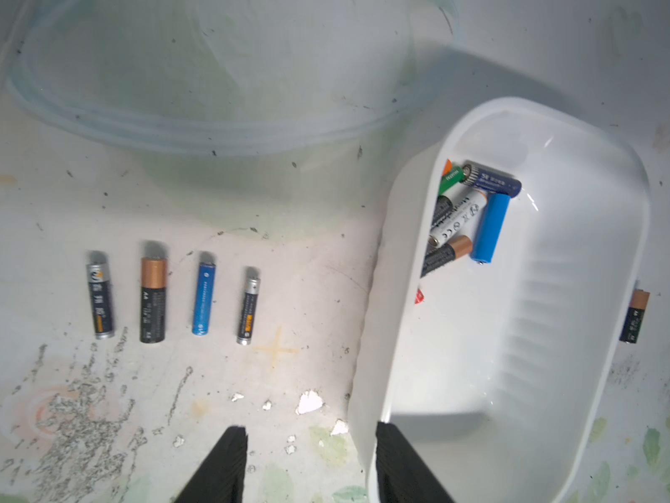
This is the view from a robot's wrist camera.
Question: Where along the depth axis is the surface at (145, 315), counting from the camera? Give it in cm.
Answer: It's roughly 15.8 cm from the lens.

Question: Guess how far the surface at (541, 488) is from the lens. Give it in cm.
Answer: That's 20.0 cm.

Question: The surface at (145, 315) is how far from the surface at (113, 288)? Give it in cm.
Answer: Close to 2.8 cm.

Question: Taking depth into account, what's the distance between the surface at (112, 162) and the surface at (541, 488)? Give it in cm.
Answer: It comes to 34.2 cm.

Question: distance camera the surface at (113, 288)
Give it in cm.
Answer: Its depth is about 16.1 cm.

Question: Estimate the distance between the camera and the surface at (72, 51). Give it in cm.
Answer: It's roughly 14.5 cm from the lens.

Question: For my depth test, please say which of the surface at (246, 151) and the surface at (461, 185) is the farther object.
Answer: the surface at (461, 185)

